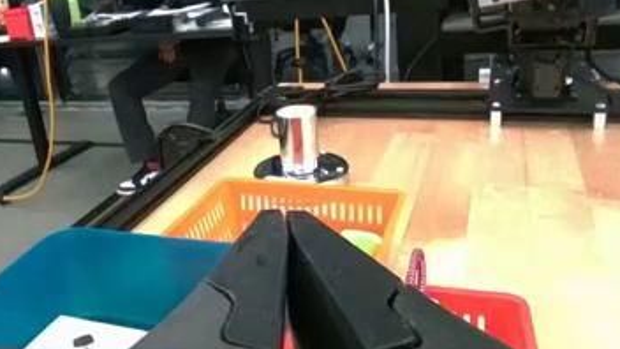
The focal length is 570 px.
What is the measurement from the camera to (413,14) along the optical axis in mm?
1047

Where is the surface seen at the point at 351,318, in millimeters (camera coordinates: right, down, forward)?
(4, 17, 70)

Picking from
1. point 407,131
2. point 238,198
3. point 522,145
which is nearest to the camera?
point 238,198

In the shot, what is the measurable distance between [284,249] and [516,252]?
0.39m

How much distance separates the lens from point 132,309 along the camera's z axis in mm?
371

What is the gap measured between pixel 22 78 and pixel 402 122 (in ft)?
7.95

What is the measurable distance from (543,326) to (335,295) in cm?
32.7

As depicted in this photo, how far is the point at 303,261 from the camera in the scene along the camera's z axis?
88 mm

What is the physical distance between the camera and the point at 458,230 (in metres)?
0.48

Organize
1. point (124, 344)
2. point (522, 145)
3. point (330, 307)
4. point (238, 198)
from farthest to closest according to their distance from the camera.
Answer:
1. point (522, 145)
2. point (238, 198)
3. point (124, 344)
4. point (330, 307)

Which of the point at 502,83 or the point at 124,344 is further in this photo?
the point at 502,83

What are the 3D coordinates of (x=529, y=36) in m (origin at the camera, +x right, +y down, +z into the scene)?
(0.242, -0.157, 0.676)

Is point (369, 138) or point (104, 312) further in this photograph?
point (369, 138)

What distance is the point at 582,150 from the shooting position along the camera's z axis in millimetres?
617

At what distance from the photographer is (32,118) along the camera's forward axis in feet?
8.94

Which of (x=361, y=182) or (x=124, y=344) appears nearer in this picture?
(x=124, y=344)

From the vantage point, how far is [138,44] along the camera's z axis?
212.3 cm

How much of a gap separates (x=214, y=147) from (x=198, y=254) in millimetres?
324

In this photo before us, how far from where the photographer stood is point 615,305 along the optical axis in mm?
384

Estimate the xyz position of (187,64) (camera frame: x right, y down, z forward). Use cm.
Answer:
(-48.6, -43.5, 219.3)

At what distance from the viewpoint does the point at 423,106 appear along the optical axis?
2.423 feet

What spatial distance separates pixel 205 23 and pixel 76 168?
126.2cm

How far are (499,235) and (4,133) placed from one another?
11.828ft
